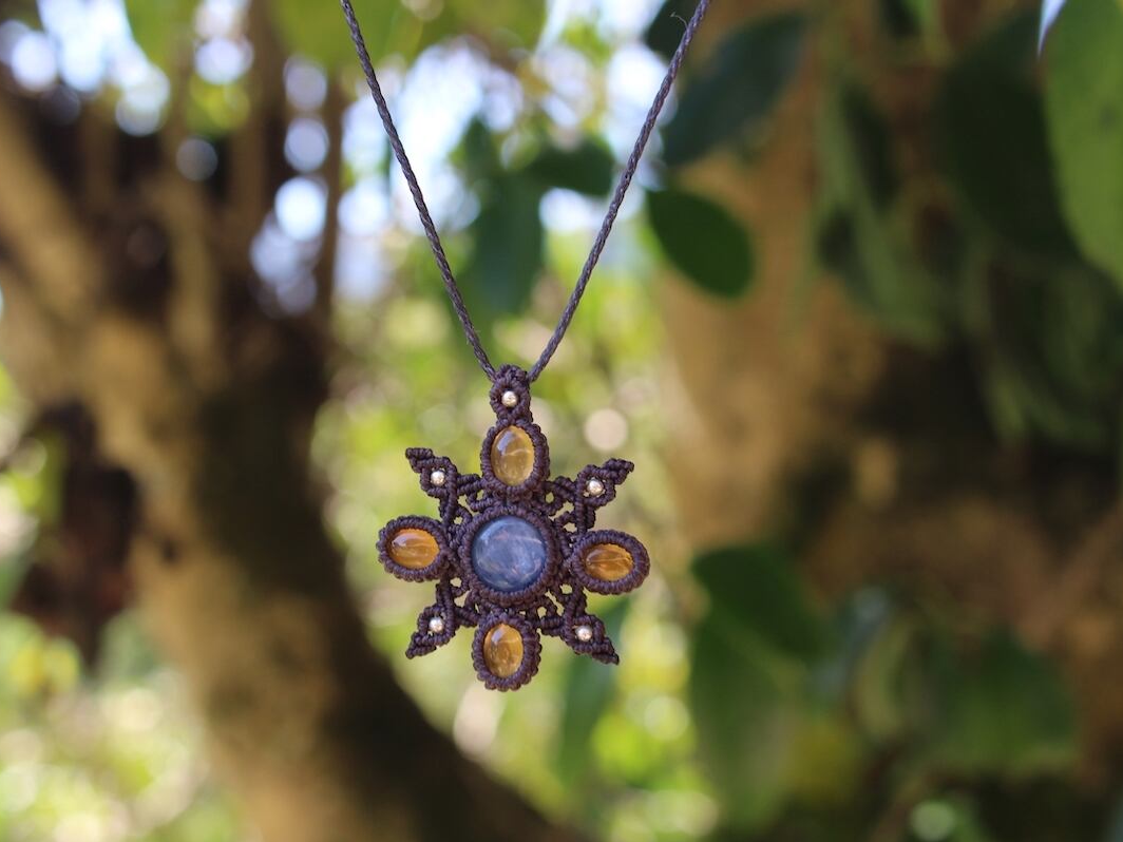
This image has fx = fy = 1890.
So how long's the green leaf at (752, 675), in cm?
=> about 7cm
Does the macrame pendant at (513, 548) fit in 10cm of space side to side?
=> yes
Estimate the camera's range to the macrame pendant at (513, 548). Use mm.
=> about 383mm
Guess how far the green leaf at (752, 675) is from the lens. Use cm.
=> about 49cm
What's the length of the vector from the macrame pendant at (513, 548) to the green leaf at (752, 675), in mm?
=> about 135mm
